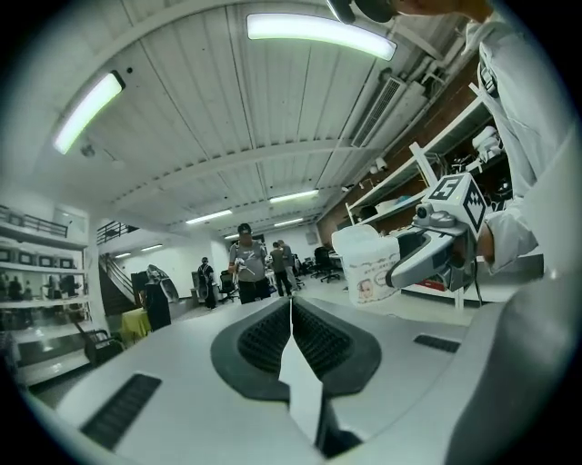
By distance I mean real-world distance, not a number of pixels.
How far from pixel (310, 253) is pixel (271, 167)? They're about 4.5 meters apart.
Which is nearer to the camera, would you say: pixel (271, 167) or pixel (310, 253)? Closer: pixel (271, 167)
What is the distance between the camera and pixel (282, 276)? I'd estimate 4.4 meters.
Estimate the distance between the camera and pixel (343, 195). The depth is 4.8 meters.
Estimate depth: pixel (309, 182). The camera is 3.9 meters from pixel (309, 182).
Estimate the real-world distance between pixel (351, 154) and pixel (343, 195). Roughly 2.0 meters.
